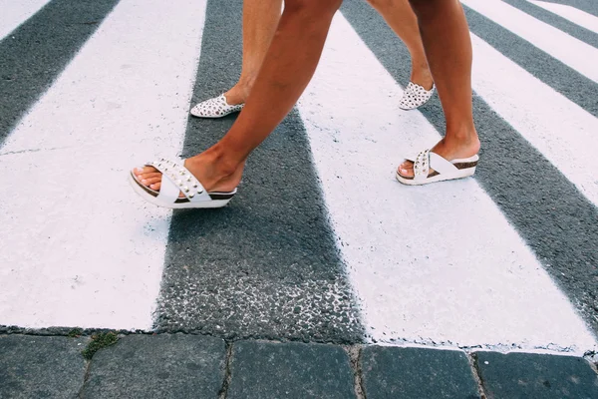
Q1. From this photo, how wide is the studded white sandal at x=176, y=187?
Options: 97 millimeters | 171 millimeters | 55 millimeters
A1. 97 millimeters

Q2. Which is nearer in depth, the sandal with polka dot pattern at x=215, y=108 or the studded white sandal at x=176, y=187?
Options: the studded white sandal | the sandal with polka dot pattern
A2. the studded white sandal

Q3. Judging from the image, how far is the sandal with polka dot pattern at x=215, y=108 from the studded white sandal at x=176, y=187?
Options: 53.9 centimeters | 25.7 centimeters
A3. 53.9 centimeters

